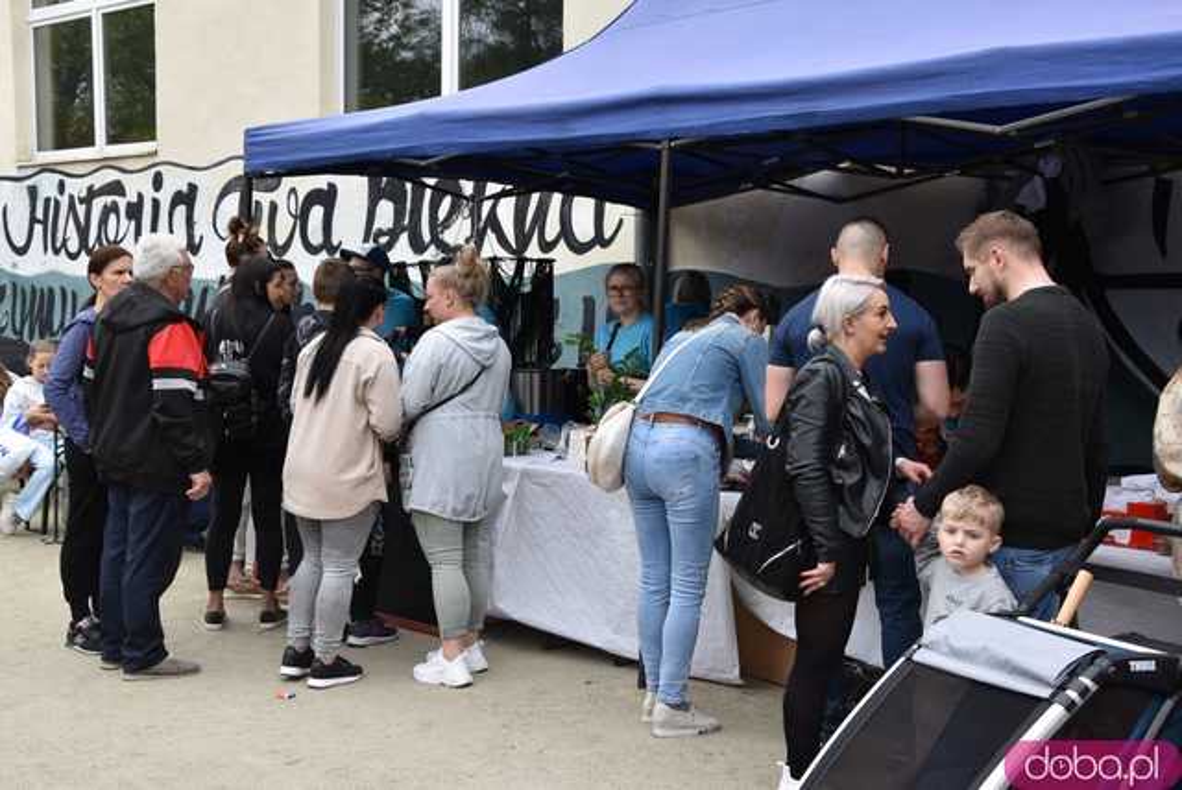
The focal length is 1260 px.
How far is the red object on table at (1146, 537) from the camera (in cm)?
413.7
